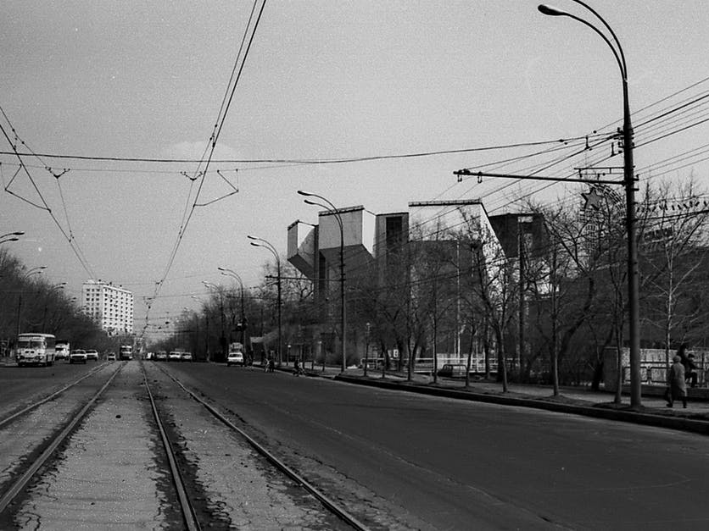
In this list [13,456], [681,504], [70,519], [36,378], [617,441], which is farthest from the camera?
[36,378]

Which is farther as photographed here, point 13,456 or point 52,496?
point 13,456

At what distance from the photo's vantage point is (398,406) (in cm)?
2537

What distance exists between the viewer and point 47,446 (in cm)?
1312

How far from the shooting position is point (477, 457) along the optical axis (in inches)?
504

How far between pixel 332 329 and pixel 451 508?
63205 mm

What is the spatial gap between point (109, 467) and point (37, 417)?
906cm

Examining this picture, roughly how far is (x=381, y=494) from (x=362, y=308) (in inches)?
1767

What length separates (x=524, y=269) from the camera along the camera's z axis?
3099 cm

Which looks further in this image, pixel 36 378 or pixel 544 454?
pixel 36 378

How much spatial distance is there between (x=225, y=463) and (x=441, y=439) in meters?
5.20

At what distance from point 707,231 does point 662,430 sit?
22.3 metres

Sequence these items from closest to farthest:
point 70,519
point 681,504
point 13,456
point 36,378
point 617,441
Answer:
point 70,519 < point 681,504 < point 13,456 < point 617,441 < point 36,378

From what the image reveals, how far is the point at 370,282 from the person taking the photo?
173 feet

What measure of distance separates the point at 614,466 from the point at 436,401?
1655 cm

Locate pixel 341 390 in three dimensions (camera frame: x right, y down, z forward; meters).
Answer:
(-0.57, 5.44, 35.31)

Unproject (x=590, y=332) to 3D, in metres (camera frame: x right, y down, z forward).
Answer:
(10.91, 3.10, 37.87)

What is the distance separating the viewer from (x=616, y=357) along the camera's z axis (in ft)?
101

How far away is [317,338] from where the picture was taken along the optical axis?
73.8 meters

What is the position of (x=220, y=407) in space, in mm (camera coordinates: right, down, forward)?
(-3788, 4017, 22902)

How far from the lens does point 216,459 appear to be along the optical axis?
1200cm

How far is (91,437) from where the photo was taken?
14663 millimetres
